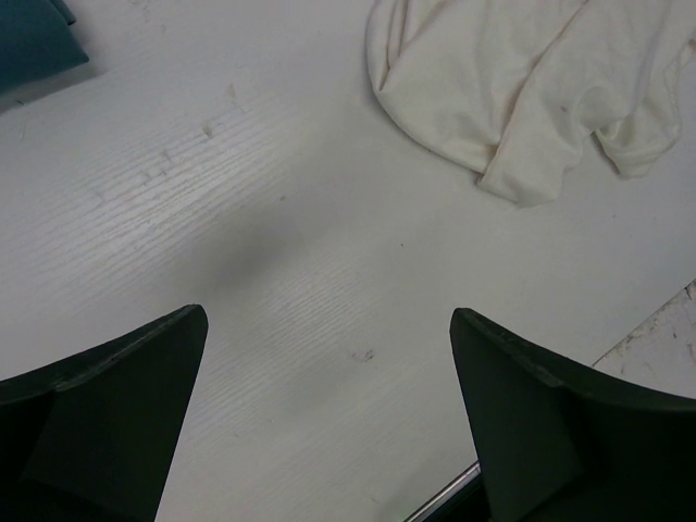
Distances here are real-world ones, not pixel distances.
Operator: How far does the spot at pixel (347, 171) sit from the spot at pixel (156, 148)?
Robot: approx. 12 cm
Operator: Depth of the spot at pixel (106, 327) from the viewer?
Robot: approx. 26 cm
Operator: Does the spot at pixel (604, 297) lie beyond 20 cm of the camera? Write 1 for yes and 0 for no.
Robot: 1
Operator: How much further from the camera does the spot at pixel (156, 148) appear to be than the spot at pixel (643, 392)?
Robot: approx. 18 cm
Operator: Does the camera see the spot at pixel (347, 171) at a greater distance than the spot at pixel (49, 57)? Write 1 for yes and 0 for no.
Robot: 1
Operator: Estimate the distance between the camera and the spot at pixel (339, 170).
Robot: approx. 29 cm
